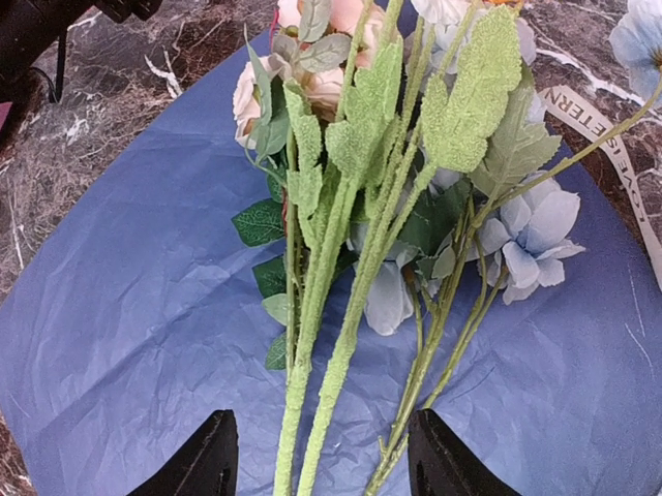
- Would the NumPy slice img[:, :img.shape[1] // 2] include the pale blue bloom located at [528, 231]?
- no
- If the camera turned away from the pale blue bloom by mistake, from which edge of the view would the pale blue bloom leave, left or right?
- right
